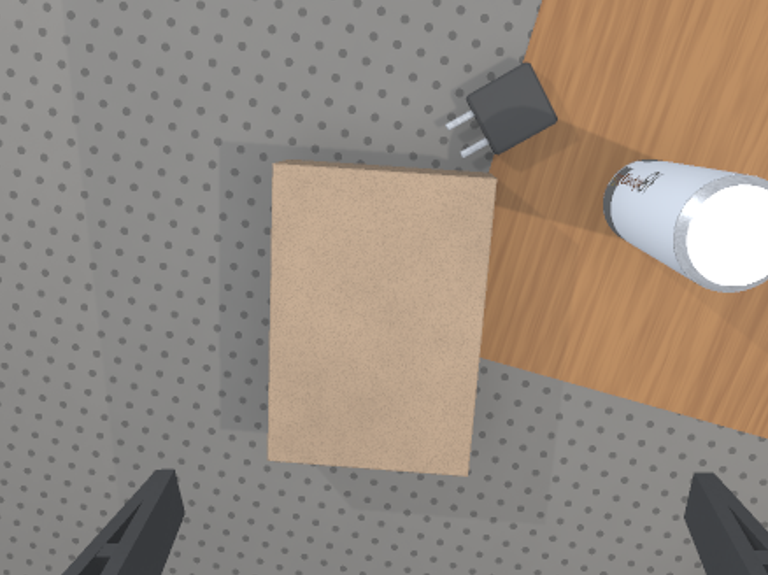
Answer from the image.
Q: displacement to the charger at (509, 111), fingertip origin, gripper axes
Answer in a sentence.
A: Move the gripper 47 mm right, 13 mm up and 300 mm forward.
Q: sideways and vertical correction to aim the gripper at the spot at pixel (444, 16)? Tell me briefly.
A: 7 mm right and 63 mm up, roughly.
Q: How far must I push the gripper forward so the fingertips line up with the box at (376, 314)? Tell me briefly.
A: Something like 241 mm.
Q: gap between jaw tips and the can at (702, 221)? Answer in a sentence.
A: Distance is 209 mm.
